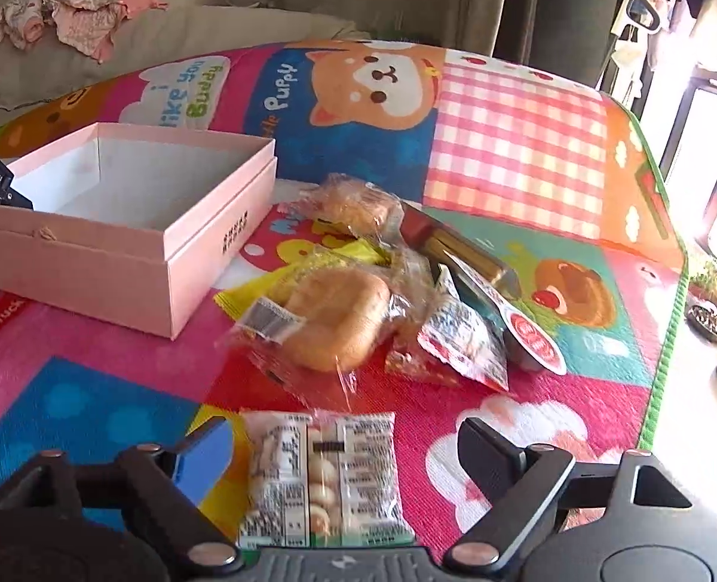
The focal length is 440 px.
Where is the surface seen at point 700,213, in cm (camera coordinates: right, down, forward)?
(206.8, -50.5, 209.2)

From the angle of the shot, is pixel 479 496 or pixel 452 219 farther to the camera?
pixel 452 219

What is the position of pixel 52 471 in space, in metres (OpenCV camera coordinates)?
(-0.062, 0.036, 0.069)

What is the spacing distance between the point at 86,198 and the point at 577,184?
0.494m

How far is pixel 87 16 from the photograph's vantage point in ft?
3.062

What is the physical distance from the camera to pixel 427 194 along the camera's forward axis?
1.435 ft

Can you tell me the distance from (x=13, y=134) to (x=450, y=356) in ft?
2.046

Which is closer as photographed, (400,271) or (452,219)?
(400,271)

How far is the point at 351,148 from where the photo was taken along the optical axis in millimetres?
440

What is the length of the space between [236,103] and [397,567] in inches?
19.04

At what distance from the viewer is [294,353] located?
216 millimetres

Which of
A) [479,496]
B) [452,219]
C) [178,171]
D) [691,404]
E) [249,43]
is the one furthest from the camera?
[691,404]

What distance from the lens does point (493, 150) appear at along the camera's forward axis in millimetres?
433

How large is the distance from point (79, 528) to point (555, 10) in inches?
42.51

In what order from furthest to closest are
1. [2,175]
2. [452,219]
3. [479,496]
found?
1. [452,219]
2. [2,175]
3. [479,496]

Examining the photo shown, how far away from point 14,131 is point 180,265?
0.496 meters

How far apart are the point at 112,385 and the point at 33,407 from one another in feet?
0.153

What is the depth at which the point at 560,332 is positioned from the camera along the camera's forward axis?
0.319 m

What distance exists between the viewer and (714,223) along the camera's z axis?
77.37 inches

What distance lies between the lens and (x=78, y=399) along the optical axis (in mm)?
192

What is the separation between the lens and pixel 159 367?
0.222m

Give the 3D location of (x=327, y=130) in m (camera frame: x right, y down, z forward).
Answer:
(-0.031, -0.166, 0.441)

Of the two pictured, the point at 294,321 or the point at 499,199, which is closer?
the point at 294,321
